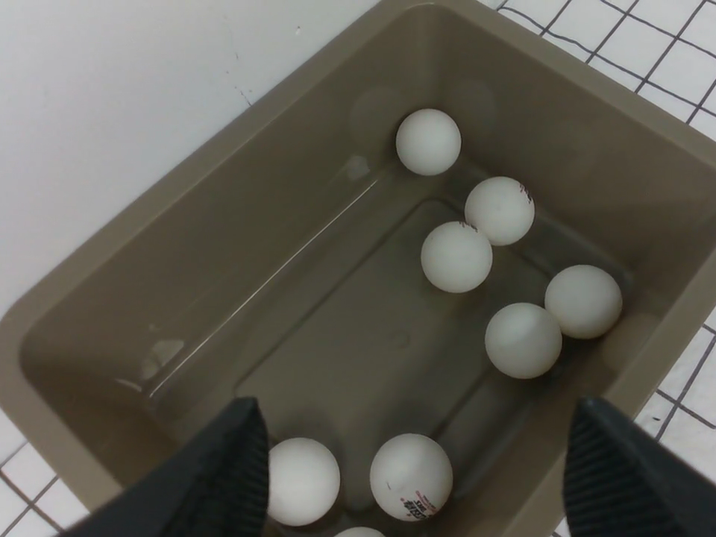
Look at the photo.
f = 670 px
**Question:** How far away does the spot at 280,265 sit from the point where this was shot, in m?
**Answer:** around 0.409 metres

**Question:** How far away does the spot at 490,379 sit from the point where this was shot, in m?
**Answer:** around 0.374 metres

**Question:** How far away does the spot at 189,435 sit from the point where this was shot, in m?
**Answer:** around 0.372 metres

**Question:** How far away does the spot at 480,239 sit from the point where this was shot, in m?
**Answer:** around 0.390 metres

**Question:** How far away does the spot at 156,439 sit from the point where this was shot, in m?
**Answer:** around 0.358 metres

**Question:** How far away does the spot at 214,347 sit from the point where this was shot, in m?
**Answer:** around 0.394 metres

